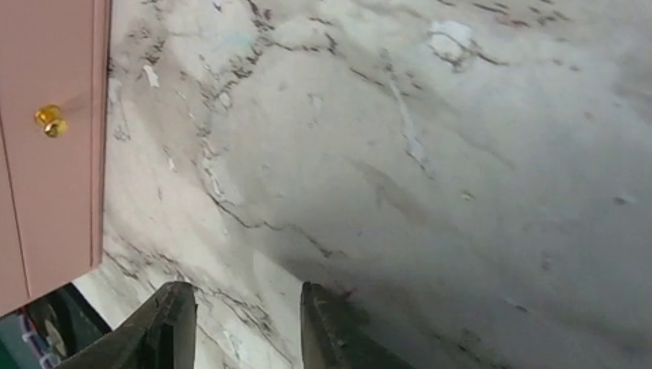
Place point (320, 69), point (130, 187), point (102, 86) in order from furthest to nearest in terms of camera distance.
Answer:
point (130, 187)
point (102, 86)
point (320, 69)

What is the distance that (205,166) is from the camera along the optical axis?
166mm

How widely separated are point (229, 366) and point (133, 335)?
0.119 m

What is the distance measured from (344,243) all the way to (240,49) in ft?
0.163

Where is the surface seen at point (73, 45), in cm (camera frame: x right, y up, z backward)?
(-7.4, 4.1, -16.8)

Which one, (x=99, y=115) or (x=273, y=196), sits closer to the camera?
(x=273, y=196)

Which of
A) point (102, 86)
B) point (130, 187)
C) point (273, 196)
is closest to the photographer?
point (273, 196)

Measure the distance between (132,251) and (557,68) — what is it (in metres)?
0.195

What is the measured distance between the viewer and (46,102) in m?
0.175

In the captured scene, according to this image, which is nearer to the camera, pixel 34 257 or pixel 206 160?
pixel 206 160

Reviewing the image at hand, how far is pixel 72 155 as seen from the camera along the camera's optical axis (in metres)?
0.201

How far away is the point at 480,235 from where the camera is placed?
0.105 meters

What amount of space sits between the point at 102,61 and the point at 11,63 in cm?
3.1

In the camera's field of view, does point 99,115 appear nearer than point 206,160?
No

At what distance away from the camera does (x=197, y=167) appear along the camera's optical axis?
16.9 centimetres

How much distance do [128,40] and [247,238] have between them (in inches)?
2.67

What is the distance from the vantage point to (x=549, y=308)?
3.97 inches

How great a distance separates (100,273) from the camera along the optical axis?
28.3 centimetres

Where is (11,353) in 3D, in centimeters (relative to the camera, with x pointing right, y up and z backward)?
(-41.1, -22.0, -71.7)

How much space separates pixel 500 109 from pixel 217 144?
8.4 cm

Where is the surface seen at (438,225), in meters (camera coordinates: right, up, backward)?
(0.021, -0.008, -0.112)

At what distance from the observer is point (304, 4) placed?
0.376ft

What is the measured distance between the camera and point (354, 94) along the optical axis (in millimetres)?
114
